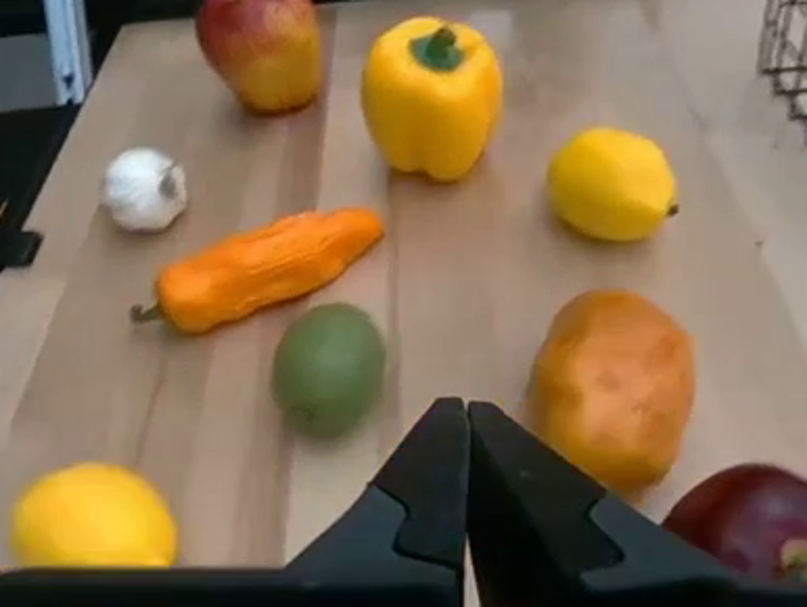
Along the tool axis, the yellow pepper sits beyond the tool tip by twenty-seven centimetres.
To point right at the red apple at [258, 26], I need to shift ten centimetres left and seven centimetres up.
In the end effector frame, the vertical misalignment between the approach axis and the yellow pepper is five centimetres up.
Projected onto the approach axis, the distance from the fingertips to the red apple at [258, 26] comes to thirty-four centimetres.
